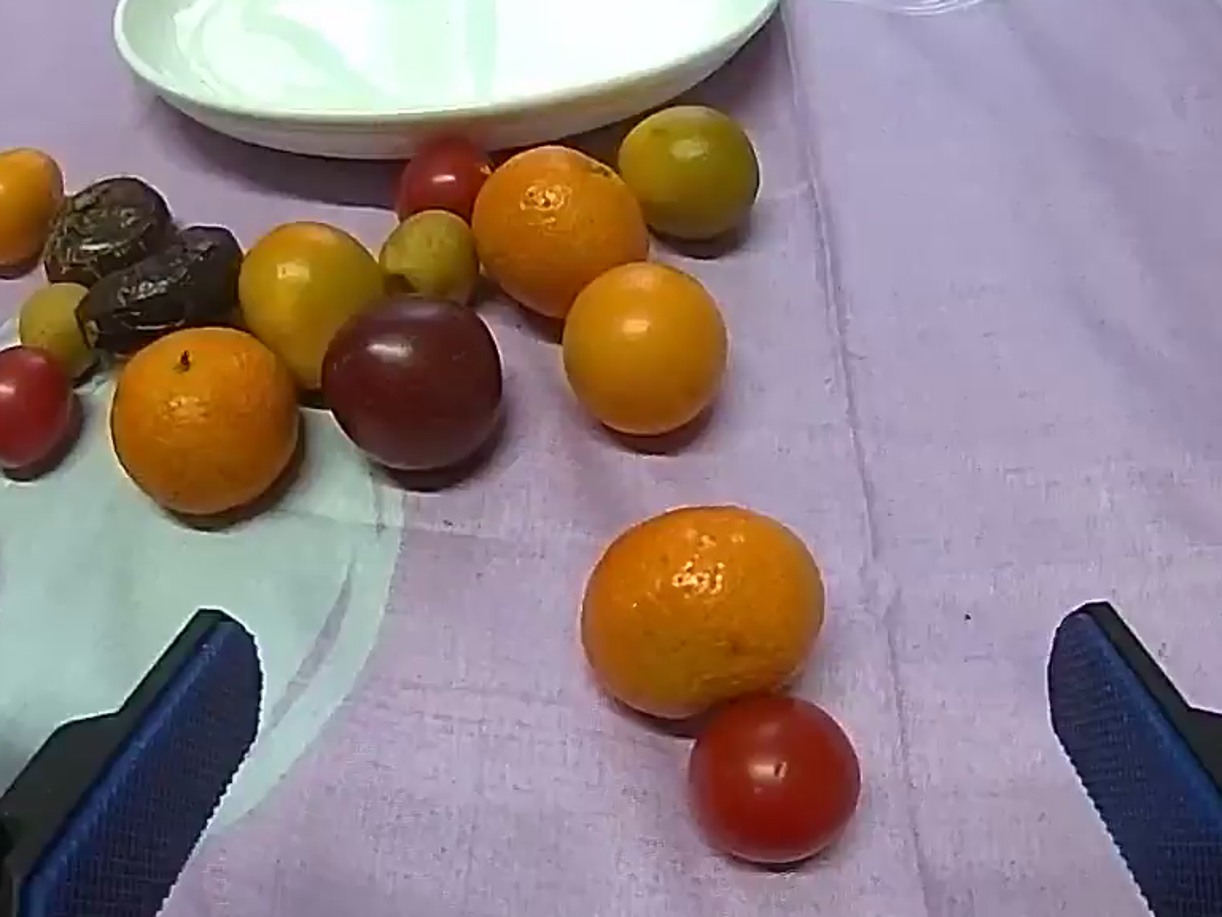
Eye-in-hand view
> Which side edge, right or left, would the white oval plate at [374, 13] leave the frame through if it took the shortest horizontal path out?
left
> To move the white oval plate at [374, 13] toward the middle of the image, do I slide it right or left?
right
